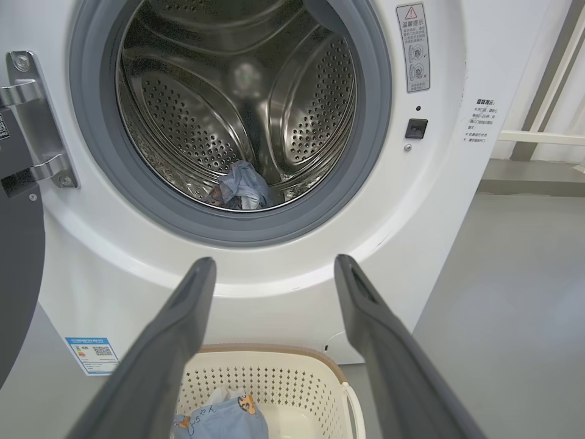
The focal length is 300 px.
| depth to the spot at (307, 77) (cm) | 60.2 |
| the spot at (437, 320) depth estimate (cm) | 66.5 |
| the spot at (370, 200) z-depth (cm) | 37.5 |
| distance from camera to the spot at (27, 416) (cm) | 46.0 |
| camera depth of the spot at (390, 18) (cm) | 26.6 |
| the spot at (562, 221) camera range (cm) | 104.9 |
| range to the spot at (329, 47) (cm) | 57.4 |
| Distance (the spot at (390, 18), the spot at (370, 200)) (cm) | 19.4 |
